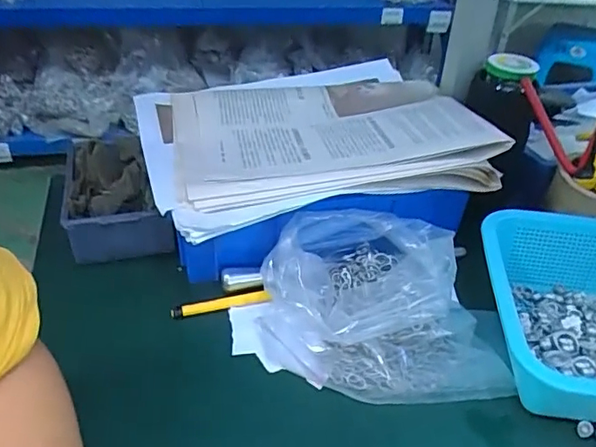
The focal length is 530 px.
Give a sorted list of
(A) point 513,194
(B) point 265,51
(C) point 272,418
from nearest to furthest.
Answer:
(C) point 272,418
(A) point 513,194
(B) point 265,51

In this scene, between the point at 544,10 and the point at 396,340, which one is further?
the point at 544,10

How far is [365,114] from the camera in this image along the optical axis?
1.725ft

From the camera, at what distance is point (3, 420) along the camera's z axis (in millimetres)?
267

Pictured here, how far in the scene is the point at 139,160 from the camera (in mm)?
547

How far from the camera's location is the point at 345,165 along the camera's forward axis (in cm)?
43.6

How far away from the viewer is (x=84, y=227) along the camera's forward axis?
477 mm

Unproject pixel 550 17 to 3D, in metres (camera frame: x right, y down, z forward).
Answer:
(0.802, -0.654, 1.656)

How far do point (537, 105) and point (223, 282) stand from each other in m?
0.328

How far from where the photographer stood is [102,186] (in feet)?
1.700

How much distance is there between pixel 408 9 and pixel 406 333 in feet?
5.201

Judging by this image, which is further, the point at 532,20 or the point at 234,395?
the point at 532,20

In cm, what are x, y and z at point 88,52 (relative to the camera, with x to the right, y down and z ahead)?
(-92.2, -75.2, 237.4)

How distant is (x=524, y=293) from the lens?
0.475 meters

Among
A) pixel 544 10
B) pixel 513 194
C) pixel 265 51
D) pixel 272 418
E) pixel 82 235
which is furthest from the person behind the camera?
pixel 265 51

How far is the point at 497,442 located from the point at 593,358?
0.388 ft

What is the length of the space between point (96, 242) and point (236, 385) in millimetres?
191

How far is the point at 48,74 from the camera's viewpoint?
7.943ft

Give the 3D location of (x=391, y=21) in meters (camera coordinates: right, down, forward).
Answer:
(0.308, -0.665, 1.735)

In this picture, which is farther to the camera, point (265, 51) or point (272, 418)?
point (265, 51)

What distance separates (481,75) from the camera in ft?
1.659

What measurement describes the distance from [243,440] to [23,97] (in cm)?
238.4

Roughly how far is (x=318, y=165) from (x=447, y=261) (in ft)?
0.418
